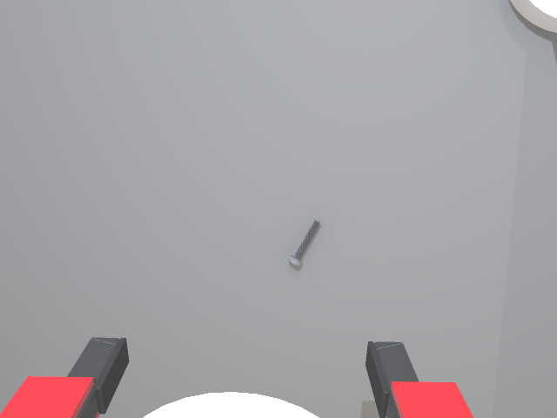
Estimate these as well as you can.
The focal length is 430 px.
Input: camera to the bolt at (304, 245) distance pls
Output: about 29.3 centimeters
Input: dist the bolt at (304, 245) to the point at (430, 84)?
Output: about 13.4 centimeters
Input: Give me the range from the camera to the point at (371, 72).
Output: about 28.7 centimeters
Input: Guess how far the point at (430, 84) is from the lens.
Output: about 28.0 centimeters
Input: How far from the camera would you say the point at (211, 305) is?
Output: about 31.4 centimeters
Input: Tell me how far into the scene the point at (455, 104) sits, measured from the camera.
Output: about 27.8 centimeters
